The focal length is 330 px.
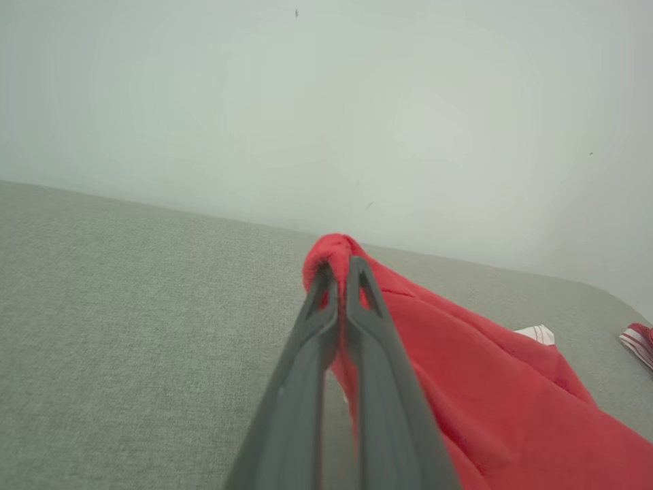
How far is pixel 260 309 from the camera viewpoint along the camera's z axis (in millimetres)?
274

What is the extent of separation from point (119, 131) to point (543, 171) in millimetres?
718

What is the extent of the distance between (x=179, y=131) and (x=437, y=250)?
1.648ft

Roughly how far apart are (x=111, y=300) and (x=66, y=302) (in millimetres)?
28

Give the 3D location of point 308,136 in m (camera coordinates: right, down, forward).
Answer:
(-0.027, -0.169, 0.519)

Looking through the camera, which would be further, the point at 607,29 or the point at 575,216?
the point at 575,216

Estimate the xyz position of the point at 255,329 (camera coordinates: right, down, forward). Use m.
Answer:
(-0.055, 0.066, 0.254)

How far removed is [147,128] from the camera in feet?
1.60

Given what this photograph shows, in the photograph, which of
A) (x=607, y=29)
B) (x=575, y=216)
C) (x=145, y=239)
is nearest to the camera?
(x=145, y=239)

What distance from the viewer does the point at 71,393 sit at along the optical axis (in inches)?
7.22

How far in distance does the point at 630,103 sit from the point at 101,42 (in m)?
0.84

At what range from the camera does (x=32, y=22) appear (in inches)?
16.20

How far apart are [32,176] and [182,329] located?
0.46 meters

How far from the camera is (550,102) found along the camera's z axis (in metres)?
0.53

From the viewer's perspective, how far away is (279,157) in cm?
53.0

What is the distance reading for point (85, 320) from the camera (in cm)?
22.5

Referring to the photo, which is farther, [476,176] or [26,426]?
[476,176]

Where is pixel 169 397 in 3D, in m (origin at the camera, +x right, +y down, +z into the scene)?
(-0.095, 0.093, 0.195)

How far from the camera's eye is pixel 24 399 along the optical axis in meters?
0.17

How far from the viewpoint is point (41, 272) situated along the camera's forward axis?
25.1 cm

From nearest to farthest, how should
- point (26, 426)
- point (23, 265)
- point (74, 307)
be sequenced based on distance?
point (26, 426) < point (74, 307) < point (23, 265)

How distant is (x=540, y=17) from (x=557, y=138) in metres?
0.20
